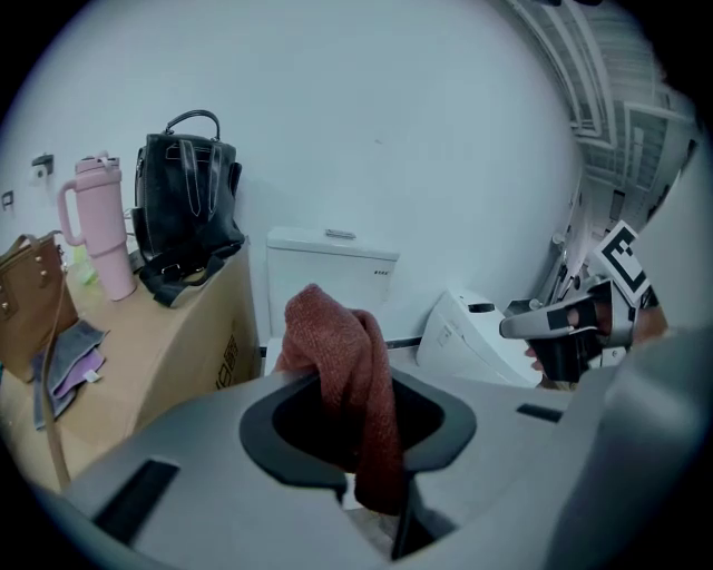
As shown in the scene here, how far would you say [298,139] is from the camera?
15.88 inches

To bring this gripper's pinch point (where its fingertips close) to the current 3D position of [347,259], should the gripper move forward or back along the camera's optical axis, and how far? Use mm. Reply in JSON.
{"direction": "forward", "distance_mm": 315}

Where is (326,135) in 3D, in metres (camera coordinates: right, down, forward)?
(-0.093, -0.462, 0.420)

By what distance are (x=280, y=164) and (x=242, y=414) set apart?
59.5cm

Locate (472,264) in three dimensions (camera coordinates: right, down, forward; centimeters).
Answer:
(72.2, -11.8, 92.3)

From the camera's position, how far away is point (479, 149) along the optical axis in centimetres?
56.3

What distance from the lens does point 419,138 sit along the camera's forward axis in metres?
0.491

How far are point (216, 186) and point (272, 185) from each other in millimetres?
203

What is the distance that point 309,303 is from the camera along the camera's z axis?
8.7 cm

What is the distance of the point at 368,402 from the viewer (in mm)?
72

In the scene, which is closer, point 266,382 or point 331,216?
point 266,382

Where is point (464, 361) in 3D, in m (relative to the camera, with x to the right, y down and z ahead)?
(0.503, 0.367, 0.670)

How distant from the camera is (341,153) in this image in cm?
46.0

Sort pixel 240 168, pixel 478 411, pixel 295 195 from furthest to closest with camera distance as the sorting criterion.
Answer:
pixel 295 195 → pixel 240 168 → pixel 478 411

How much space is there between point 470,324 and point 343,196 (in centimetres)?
75.6

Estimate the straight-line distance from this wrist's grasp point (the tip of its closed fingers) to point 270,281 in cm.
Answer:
37.4

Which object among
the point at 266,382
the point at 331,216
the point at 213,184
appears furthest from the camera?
the point at 331,216

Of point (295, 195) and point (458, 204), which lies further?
point (458, 204)

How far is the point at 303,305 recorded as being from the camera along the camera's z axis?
86mm

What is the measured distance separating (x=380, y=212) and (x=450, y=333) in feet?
2.172

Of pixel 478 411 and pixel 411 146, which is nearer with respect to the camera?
pixel 478 411

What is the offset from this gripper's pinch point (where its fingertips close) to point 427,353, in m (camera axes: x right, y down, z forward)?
(0.410, 0.365, 0.804)

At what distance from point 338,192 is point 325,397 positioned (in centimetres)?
58.1

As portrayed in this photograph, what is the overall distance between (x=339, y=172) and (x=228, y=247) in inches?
15.92

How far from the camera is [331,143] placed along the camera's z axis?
43.6 cm

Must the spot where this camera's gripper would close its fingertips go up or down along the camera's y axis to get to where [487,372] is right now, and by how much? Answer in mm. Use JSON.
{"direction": "down", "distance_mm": 331}

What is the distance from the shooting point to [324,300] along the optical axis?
0.091m
